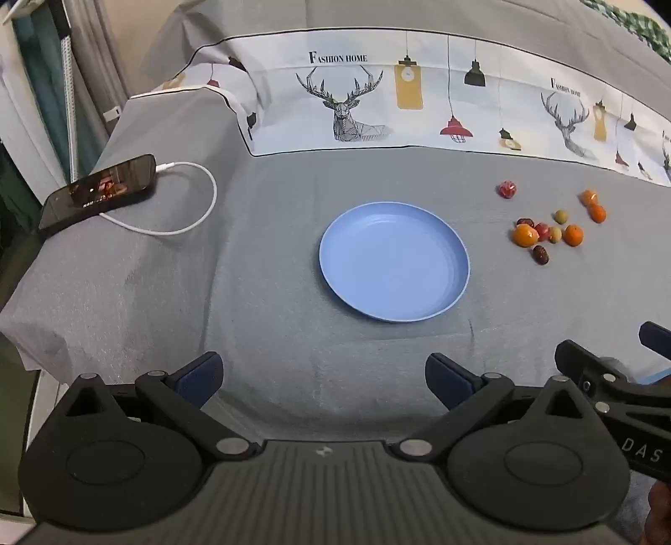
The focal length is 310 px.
If the oval orange fruit at pixel (574, 235) shifted slightly right in the frame, would the horizontal distance between the oval orange fruit at pixel (574, 235) and the phone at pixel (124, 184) shrink? Answer: no
In the camera image, which one lacks the other on its right side: the oval orange fruit at pixel (574, 235) or the phone? Answer: the oval orange fruit
If the true camera distance of the oval orange fruit at pixel (574, 235) were mistakenly recorded as the distance of the phone, would the recorded value for the phone be too low or too high? Answer: too high
By the rule that equal-sized things look smaller with distance, which of two equal-sized objects at these positions would seem largest, the phone or the oval orange fruit at pixel (574, 235)? Answer: the phone
